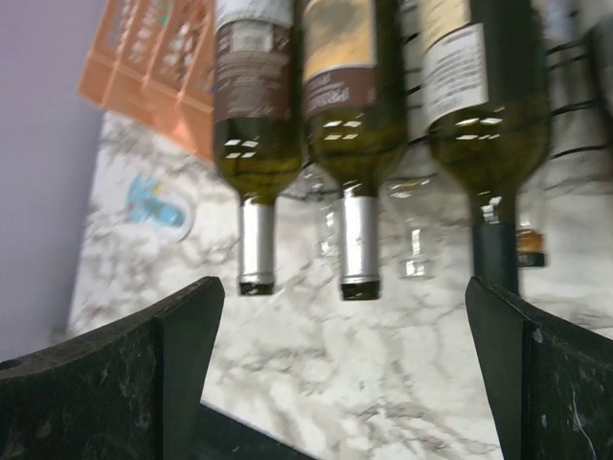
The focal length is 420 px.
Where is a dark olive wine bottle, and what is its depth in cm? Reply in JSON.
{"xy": [353, 98], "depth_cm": 26.1}
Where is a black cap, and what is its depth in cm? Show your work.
Location: (362, 291)
Endpoints: (341, 290), (379, 290)
Span in pixels = 379 - 341 = 38 px
True span: about 2.5 cm
Depth = focal length * true span / span in pixels = 420 * 2.5 / 38 = 27.6 cm
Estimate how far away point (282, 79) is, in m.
0.314
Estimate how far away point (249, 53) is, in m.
0.310
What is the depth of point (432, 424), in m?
0.392
